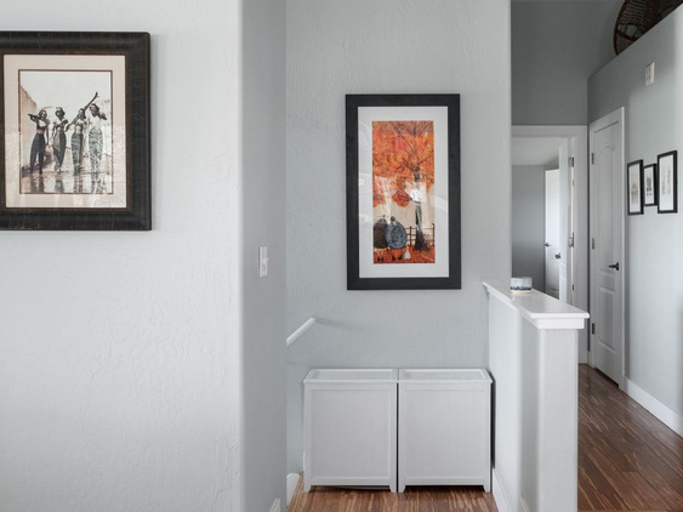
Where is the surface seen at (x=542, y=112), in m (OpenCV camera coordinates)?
(1.71, -1.22, 5.92)

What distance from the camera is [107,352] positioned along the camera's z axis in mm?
2400

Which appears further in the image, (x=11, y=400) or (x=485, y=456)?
(x=485, y=456)

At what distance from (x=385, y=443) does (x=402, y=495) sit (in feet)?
0.87

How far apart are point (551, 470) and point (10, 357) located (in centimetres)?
182

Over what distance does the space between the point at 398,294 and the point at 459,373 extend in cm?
53

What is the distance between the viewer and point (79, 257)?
7.85 feet

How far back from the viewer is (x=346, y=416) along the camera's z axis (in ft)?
11.8

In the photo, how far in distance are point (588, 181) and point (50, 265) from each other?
470 centimetres

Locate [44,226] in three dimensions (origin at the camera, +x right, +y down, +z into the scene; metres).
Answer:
(-0.92, -0.10, 2.38)

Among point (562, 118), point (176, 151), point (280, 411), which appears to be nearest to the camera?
point (176, 151)

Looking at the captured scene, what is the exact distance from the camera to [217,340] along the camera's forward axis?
2356mm

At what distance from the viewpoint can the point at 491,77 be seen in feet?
12.4

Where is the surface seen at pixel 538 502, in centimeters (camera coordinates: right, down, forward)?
(70, 87, 249)

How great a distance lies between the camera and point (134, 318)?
2384mm

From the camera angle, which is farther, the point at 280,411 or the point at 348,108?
the point at 348,108

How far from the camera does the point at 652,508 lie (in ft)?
9.91

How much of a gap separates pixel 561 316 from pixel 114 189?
4.94 ft

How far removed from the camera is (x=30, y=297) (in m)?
2.41

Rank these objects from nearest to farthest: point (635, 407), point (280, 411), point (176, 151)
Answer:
1. point (176, 151)
2. point (280, 411)
3. point (635, 407)

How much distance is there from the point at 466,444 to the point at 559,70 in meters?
3.65

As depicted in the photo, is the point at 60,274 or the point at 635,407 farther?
the point at 635,407

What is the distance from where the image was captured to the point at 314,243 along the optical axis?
3.93 metres
